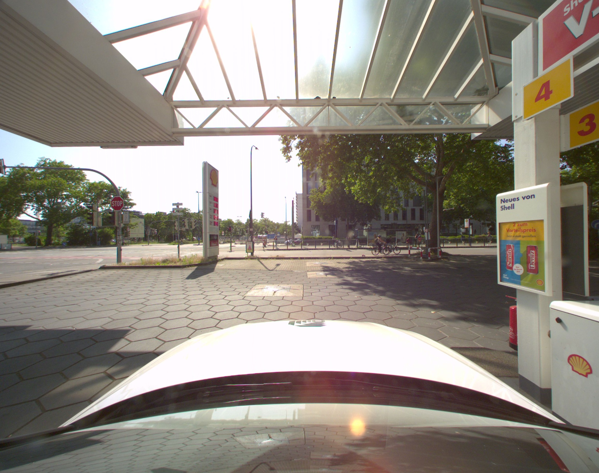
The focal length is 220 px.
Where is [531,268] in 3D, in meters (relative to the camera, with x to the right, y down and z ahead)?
(1.90, 0.28, 1.88)

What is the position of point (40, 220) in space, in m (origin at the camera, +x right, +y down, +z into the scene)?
(-55.57, -3.11, 47.27)

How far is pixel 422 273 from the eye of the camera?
9089mm

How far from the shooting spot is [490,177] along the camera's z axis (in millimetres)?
19984

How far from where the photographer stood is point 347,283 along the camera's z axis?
24.6 feet

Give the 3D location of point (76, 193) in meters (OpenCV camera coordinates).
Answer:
(-47.77, -8.55, 47.05)

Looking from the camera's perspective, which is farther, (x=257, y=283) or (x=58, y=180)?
(x=58, y=180)

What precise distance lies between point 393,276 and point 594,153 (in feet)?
36.2

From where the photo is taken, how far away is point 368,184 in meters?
14.6

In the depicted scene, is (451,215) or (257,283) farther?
(451,215)

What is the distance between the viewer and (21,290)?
695 centimetres

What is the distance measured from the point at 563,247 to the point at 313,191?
175 ft

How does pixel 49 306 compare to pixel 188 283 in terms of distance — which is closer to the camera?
pixel 49 306

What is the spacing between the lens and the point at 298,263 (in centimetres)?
1288

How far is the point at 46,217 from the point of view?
149 feet

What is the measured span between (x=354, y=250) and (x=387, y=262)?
1489 centimetres

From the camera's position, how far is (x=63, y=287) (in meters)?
7.39

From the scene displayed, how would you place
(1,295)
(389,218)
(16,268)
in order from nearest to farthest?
(1,295) → (16,268) → (389,218)

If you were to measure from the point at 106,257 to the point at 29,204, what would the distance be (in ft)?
145

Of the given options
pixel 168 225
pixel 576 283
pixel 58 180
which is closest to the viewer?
pixel 576 283

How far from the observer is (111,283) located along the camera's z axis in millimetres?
7739

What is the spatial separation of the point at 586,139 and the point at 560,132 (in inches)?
7.7

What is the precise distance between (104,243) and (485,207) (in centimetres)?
8647
